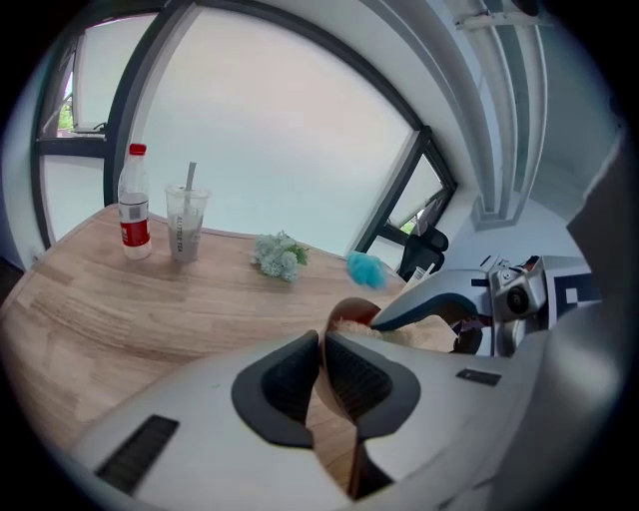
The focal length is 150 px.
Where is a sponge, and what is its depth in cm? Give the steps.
Pixel: (364, 268)
Edge pixels: (347, 269), (384, 269)
Span in the image = 384 - 347 = 37 px
Physical span ~ 14.7 cm
Depth = focal length * physical span / span in the image = 150 * 14.7 / 37 = 59.6 cm
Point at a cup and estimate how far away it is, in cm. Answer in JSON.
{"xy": [185, 205], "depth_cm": 20.4}
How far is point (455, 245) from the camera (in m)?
1.315
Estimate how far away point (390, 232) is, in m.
1.248
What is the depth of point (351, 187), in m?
0.942
